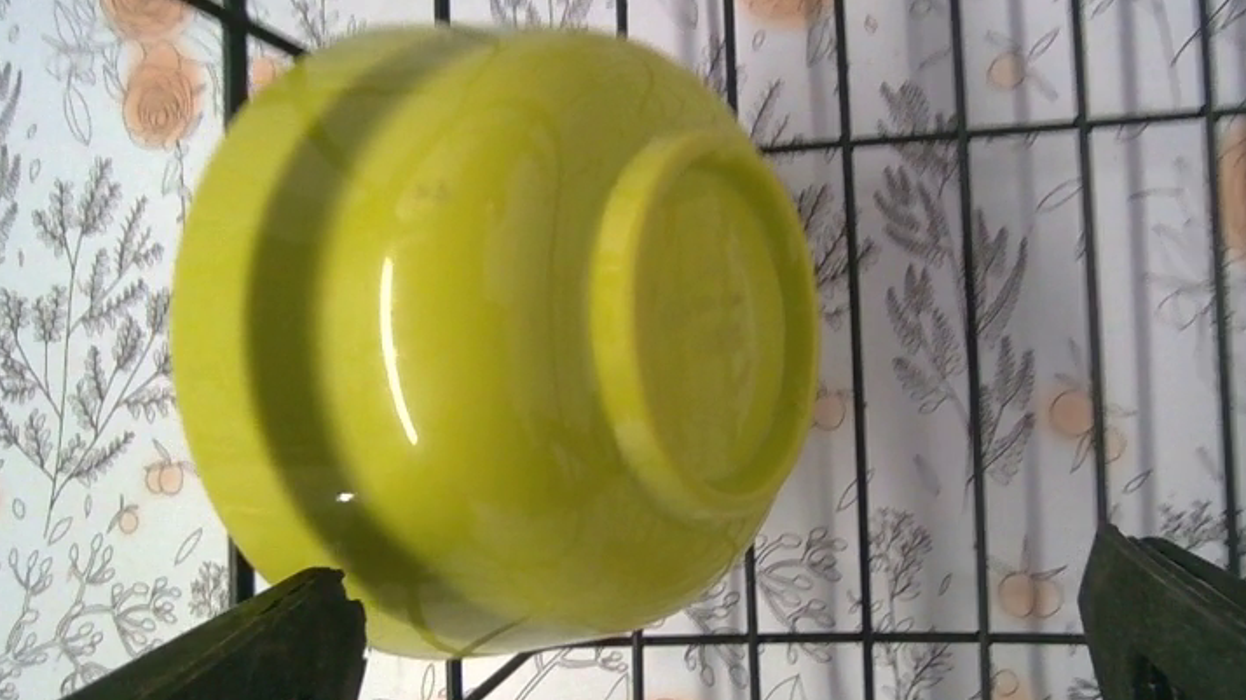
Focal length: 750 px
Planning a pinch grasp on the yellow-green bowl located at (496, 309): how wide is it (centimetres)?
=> I'd say 10.1 centimetres.
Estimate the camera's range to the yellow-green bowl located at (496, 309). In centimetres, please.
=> Around 9.6 centimetres.
